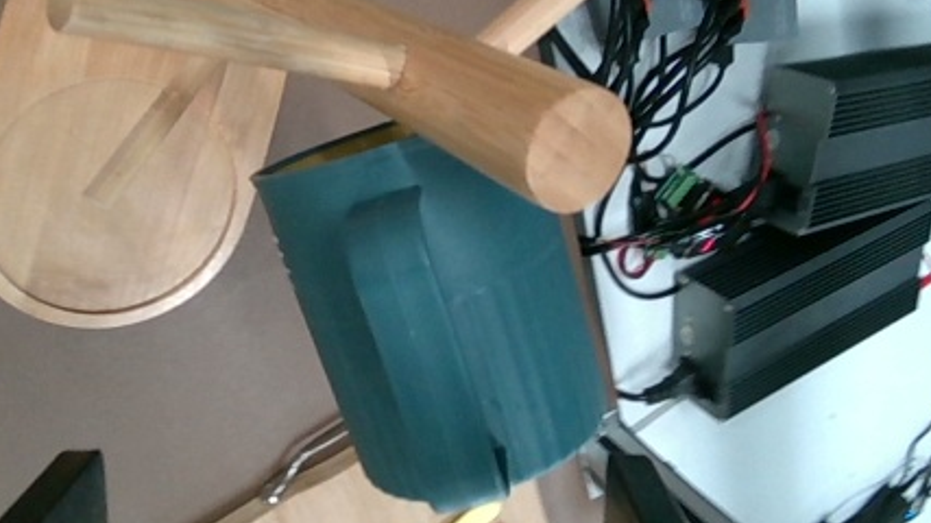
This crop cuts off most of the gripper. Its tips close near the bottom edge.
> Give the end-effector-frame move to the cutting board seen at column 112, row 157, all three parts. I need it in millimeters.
left by 126 mm, up by 54 mm and forward by 230 mm
